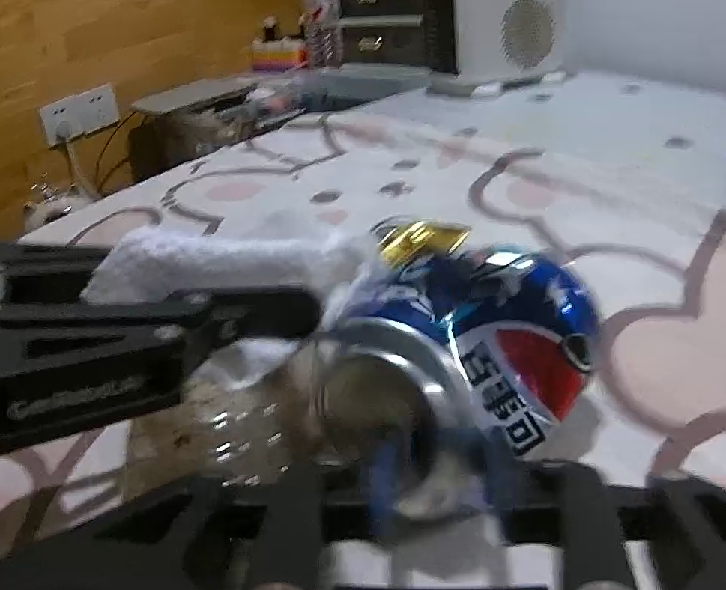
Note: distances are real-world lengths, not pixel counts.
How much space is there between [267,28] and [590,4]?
741mm

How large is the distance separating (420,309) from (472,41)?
61.4 cm

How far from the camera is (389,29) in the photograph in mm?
922

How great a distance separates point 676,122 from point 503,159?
29.8cm

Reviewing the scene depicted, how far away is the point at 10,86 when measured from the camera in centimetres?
89.7

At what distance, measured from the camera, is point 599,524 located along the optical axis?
2.75 inches

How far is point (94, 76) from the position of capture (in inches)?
39.71

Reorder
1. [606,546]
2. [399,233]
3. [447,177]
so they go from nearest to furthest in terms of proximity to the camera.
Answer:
1. [606,546]
2. [399,233]
3. [447,177]

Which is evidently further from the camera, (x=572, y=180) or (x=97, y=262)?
(x=572, y=180)

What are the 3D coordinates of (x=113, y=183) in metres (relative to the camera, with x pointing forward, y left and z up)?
(1.117, 0.552, 0.241)

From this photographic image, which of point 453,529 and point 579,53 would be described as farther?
point 579,53

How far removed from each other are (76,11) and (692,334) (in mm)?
1194

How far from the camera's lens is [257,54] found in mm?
1205

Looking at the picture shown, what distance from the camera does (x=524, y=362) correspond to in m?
0.171

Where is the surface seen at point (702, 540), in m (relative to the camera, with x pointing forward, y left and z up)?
(0.061, -0.045, -0.034)

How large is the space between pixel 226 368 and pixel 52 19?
43.53 inches

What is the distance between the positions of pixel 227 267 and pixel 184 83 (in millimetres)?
1139

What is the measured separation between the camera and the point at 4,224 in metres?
0.977

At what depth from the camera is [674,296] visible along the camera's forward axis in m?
0.269

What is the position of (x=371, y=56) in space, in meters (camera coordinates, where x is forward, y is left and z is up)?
(0.980, -0.005, 0.446)

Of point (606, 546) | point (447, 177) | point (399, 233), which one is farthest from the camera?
point (447, 177)

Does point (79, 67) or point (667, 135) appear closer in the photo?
point (667, 135)

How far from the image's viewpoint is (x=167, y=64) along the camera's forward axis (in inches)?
43.34
